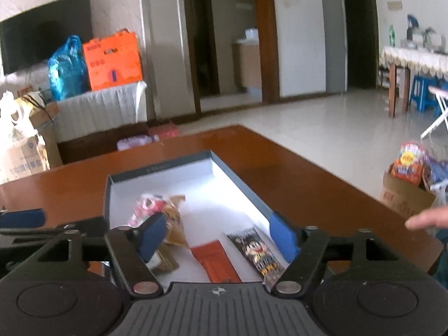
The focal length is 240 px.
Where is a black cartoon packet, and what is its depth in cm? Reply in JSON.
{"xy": [258, 255], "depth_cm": 21.4}
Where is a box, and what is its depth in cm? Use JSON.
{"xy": [239, 182], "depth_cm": 29.7}
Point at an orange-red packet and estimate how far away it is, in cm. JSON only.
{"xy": [216, 260], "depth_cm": 22.2}
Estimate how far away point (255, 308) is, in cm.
5.1
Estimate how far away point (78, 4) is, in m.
1.57
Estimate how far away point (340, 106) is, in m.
2.57
